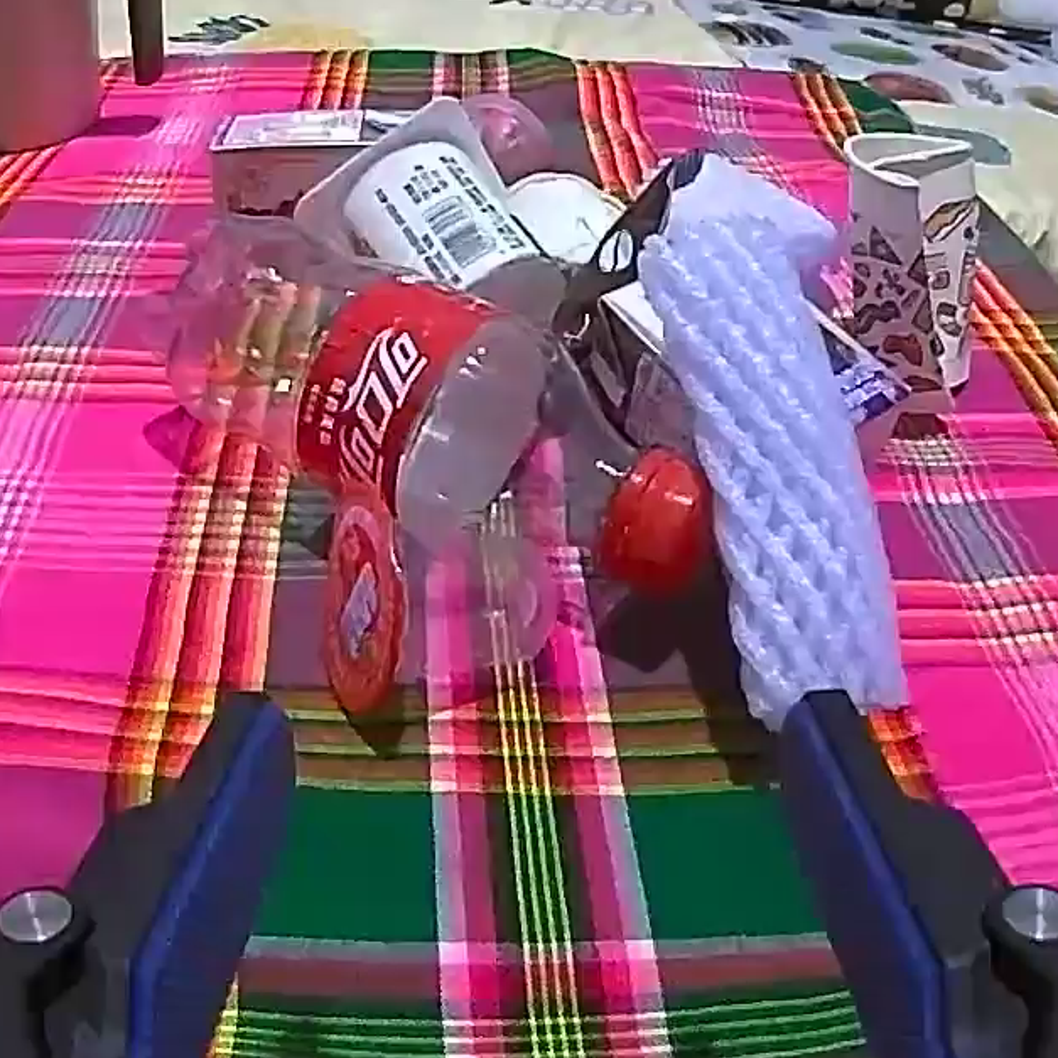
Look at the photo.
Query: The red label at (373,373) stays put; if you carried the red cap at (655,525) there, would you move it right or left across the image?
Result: Left
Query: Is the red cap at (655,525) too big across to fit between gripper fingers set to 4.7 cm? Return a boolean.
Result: False
